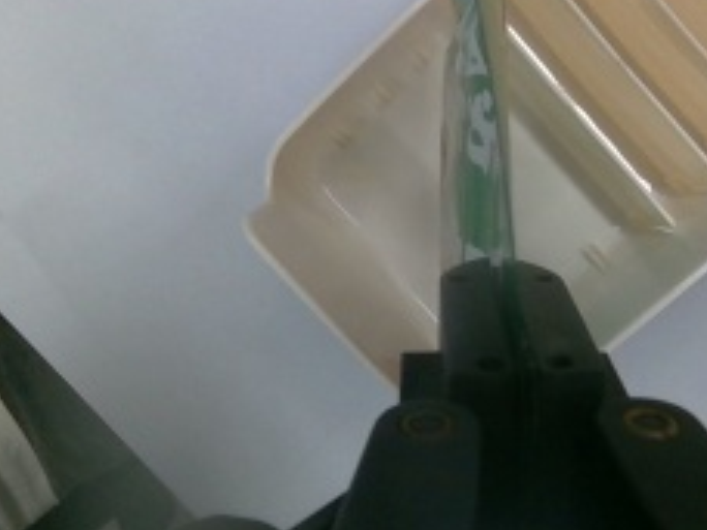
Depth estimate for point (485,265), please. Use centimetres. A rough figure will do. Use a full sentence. In camera coordinates, point (485,265) has a depth of 14 centimetres.
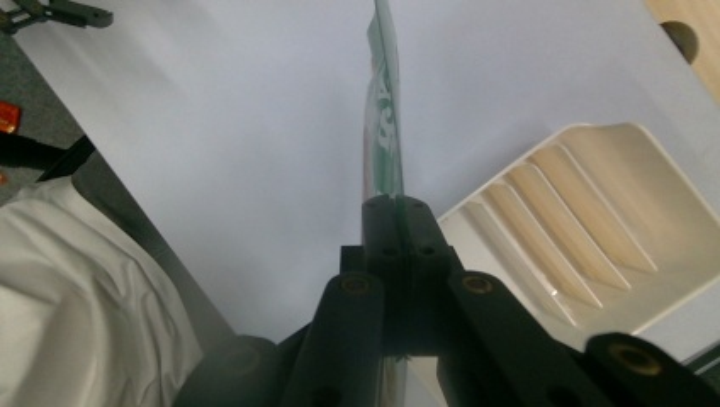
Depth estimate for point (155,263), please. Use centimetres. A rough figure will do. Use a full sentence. In camera coordinates, point (155,263) has a depth of 49 centimetres.
